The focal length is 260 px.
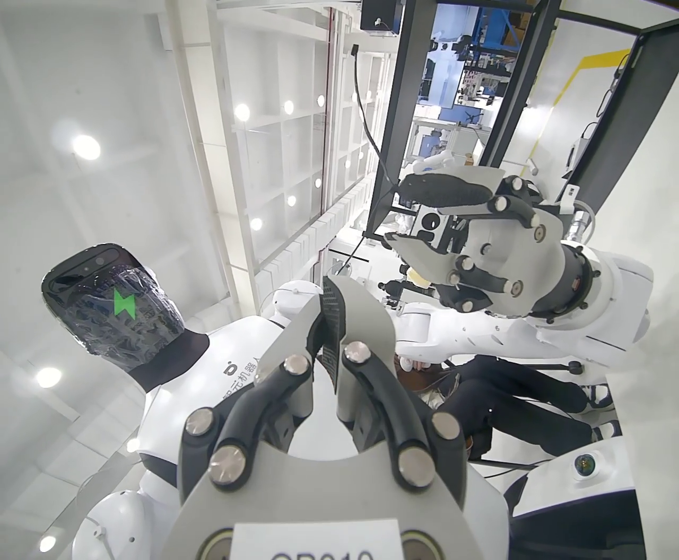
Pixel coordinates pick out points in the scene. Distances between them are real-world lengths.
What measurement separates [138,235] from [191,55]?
1.892 meters

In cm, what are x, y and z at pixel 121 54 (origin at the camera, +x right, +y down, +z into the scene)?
(-185.9, -199.9, 205.4)

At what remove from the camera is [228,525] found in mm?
51

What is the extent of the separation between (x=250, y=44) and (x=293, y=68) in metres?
0.808

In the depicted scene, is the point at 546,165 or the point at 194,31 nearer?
the point at 546,165

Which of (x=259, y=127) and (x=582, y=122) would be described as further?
(x=259, y=127)

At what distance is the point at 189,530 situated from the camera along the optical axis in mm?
50

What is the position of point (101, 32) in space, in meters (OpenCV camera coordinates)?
(-1.918, -2.078, 1.867)

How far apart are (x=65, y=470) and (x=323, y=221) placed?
4.949 meters

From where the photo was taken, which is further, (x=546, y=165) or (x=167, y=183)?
(x=167, y=183)

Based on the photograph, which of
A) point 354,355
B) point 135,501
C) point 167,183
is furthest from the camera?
point 167,183

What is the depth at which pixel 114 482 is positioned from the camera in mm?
2934

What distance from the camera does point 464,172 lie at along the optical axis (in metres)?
0.155

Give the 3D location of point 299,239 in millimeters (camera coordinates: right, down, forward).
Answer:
(-572, -687, 4643)

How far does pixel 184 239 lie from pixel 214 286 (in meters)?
0.881

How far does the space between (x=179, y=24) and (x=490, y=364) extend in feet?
11.698

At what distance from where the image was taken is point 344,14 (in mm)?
3353

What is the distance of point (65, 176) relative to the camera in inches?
81.08

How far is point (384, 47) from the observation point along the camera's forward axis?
11.670ft

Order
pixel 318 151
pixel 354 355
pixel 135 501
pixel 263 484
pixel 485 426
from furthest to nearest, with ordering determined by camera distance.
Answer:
pixel 318 151 > pixel 485 426 > pixel 135 501 > pixel 354 355 > pixel 263 484

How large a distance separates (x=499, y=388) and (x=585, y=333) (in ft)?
2.692

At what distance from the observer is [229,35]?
259.1 cm

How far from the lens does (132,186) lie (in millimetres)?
2529
